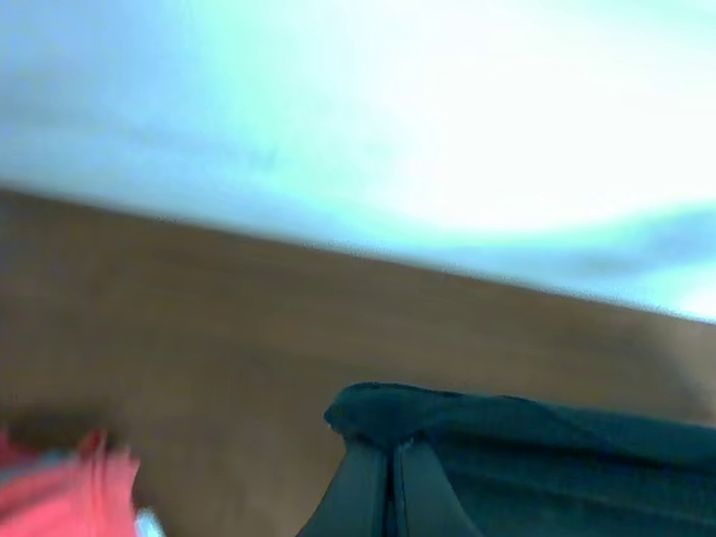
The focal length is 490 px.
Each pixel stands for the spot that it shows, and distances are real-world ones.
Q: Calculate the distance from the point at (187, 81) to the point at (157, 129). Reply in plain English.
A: The distance of the point at (187, 81) from the point at (157, 129) is about 7.6 centimeters.
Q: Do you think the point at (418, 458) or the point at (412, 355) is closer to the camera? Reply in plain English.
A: Of the point at (418, 458) and the point at (412, 355), the one in front from the camera's view is the point at (418, 458).
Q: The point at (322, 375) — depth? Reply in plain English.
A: The photo places the point at (322, 375) at a depth of 52.6 centimeters.
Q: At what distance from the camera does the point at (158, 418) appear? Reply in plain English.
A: The estimated depth of the point at (158, 418) from the camera is 48.4 centimeters.
